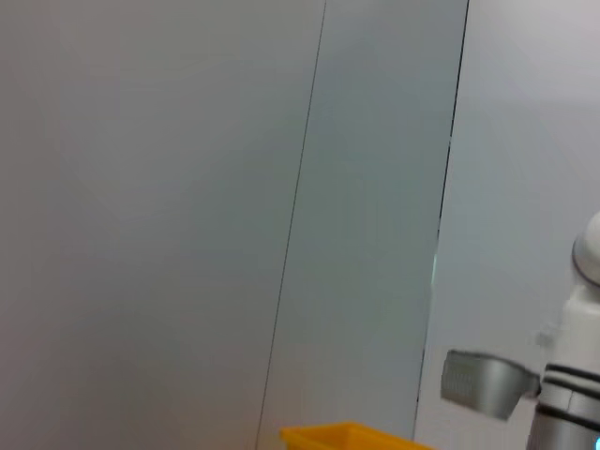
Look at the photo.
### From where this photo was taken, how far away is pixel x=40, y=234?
about 475 mm

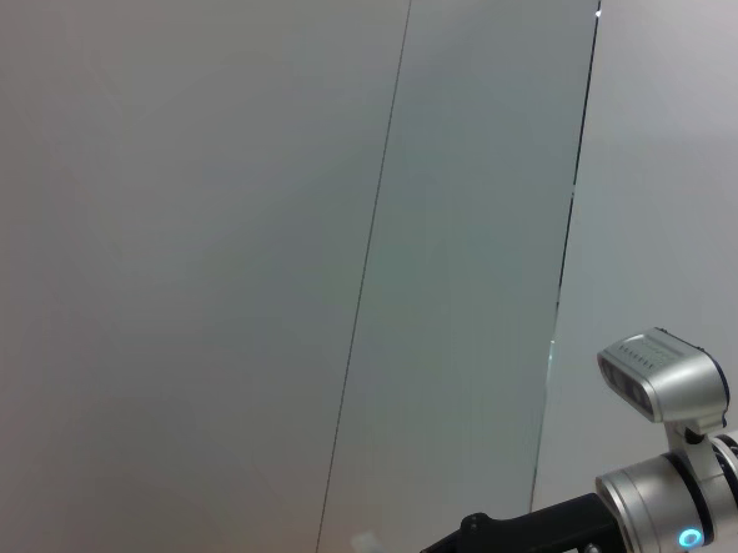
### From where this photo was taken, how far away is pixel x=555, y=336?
about 1028 mm

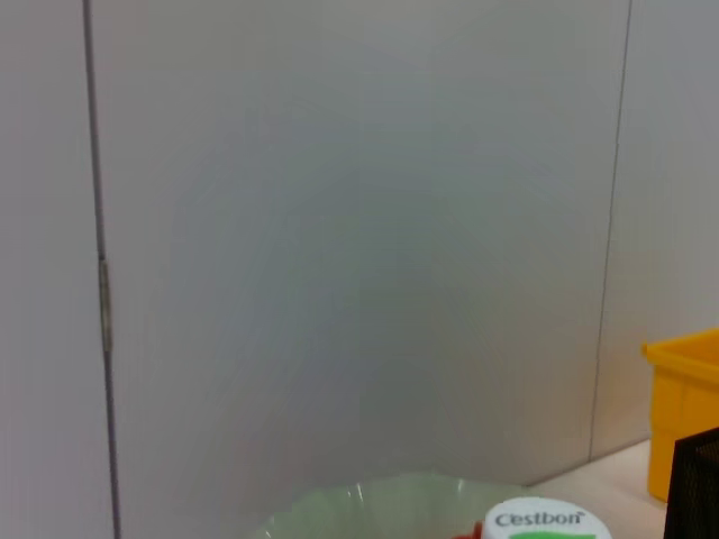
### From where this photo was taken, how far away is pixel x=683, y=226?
about 611 mm

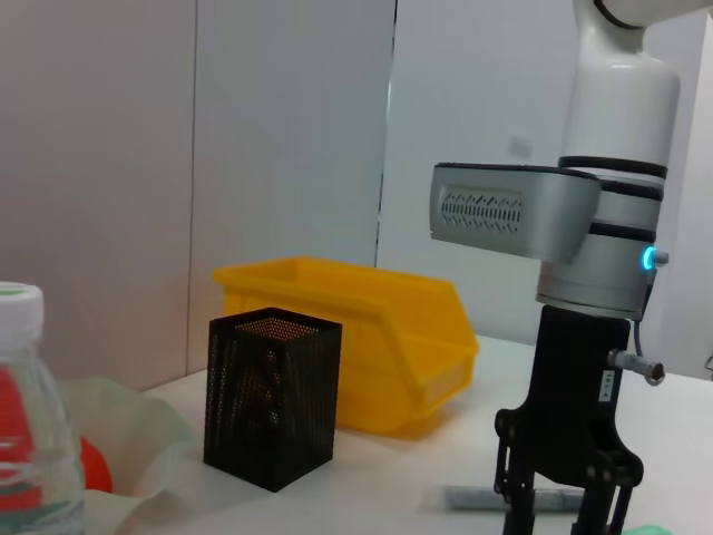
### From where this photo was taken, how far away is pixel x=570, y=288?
about 326 mm

